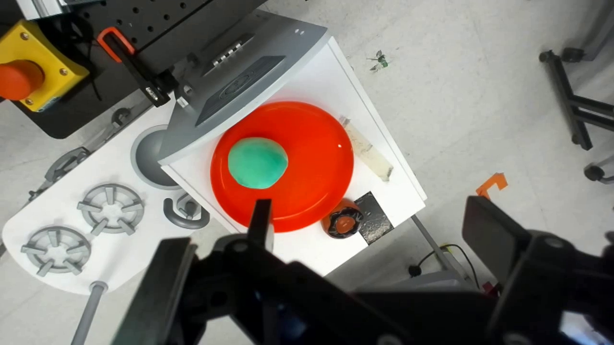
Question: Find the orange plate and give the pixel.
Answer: (319, 160)

